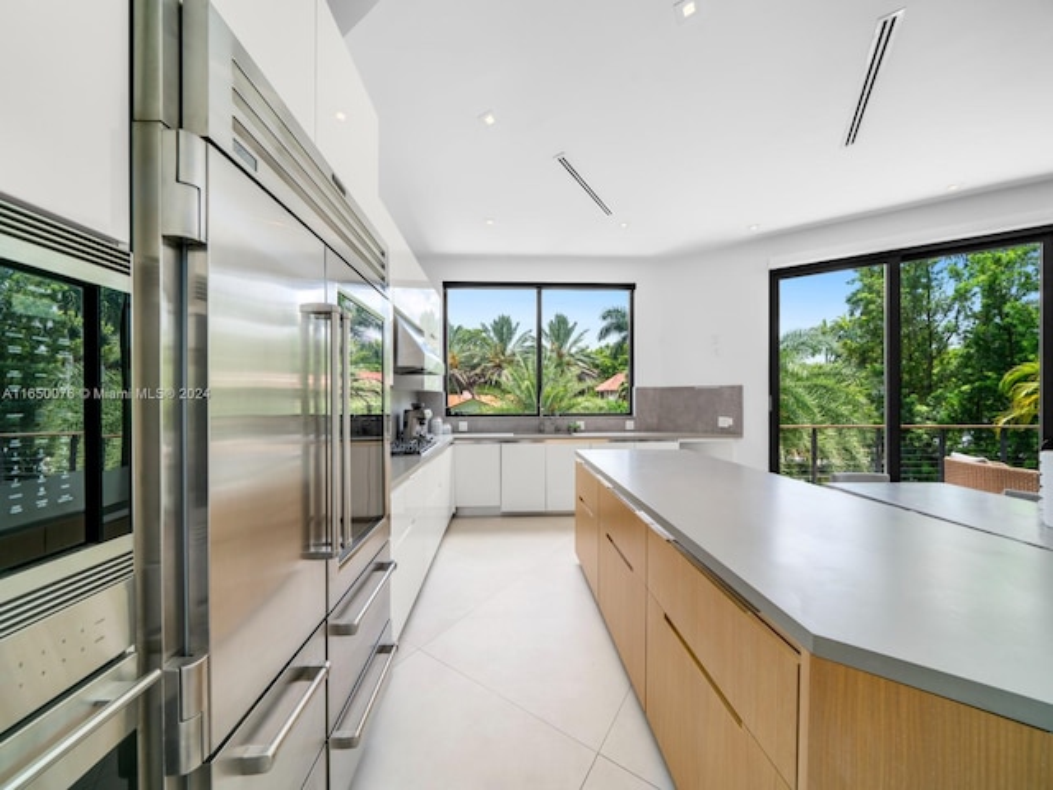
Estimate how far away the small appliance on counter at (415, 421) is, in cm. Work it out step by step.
Edge pixels: (417, 402), (417, 440)
Actual span ≈ 36.3 cm
Span in pixels = 440 - 402 = 38 px
Focal length ≈ 430 px
Depth = focal length * actual span / span in pixels = 430 * 36.3 / 38 = 410.8 cm
